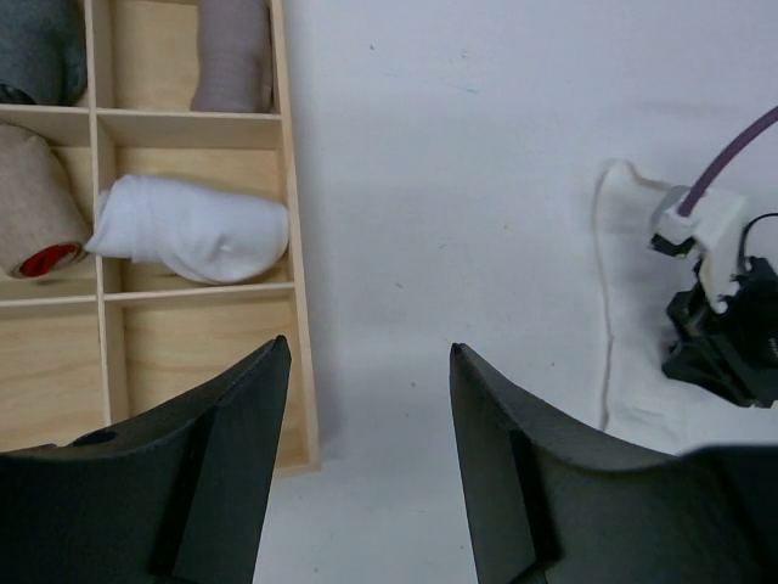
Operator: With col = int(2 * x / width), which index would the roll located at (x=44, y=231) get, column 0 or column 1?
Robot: column 0
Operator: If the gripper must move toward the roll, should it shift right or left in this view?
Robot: left
